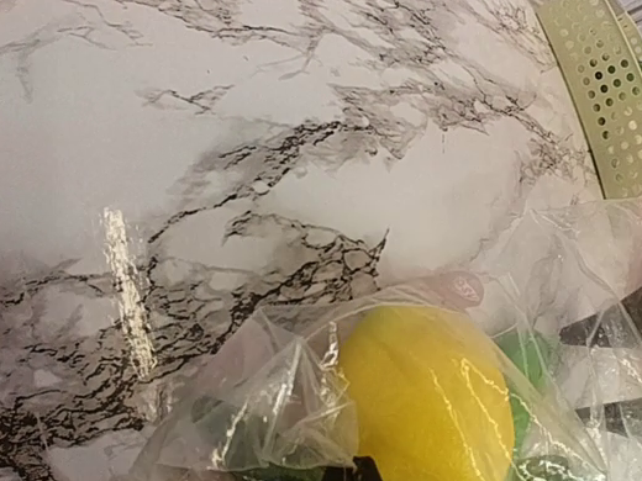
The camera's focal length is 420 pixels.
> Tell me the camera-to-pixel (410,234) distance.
approx. 0.187 meters
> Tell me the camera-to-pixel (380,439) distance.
approx. 0.110 meters
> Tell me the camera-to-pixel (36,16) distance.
approx. 0.116 meters
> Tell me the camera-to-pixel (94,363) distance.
approx. 0.109 meters
